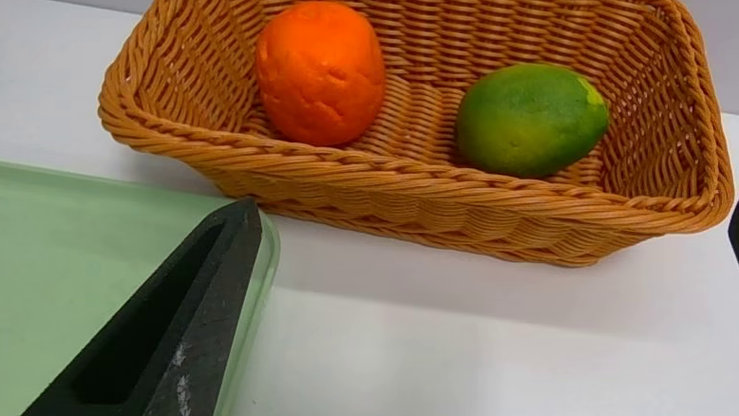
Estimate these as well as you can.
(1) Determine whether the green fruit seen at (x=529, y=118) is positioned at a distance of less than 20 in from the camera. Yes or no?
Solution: yes
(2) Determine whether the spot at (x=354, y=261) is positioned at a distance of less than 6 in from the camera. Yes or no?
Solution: no
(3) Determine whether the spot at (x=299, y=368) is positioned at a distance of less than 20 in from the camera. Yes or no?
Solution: yes
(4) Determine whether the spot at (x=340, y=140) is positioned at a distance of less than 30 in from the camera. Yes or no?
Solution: yes
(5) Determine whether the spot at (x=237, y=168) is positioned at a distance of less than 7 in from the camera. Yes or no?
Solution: no
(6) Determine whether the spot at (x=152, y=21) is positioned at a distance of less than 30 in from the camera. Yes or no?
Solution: yes
